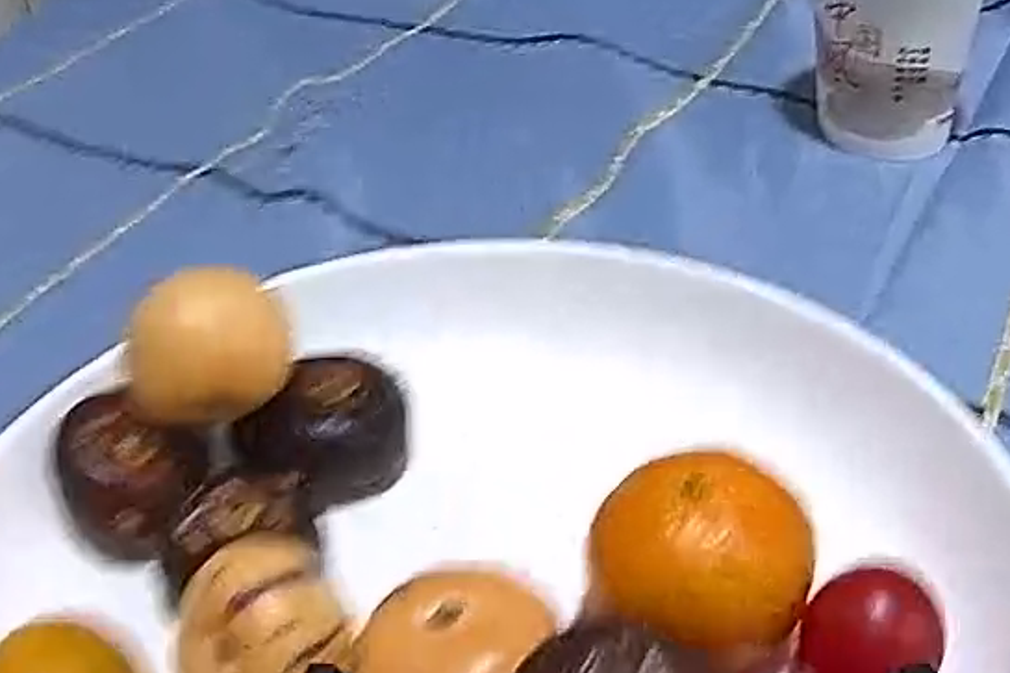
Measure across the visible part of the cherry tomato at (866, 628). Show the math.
Actual size ~ 2.8 cm
Edge pixels: (799, 628), (942, 628)
Size in the image = 942 - 799 = 143 px
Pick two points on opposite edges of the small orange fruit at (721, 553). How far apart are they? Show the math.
Actual size ~ 4.4 cm
Edge pixels: (603, 504), (807, 589)
Size in the image = sqrt((807 - 603)**2 + (589 - 504)**2) = 221 px
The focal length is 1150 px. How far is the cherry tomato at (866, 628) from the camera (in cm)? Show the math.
Depth = focal length * actual size / size in the image = 1150 * 2.8 / 143 = 22.5 cm
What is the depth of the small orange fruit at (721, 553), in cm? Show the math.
Depth = focal length * actual size / size in the image = 1150 * 4.4 / 221 = 22.9 cm
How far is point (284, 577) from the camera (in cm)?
21.0
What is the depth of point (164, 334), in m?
0.245
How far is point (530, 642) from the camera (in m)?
0.210
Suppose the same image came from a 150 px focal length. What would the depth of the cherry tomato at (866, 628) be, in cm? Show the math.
Depth = focal length * actual size / size in the image = 150 * 2.8 / 143 = 2.9 cm
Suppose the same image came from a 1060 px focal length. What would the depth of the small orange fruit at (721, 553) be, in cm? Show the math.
Depth = focal length * actual size / size in the image = 1060 * 4.4 / 221 = 21.1 cm
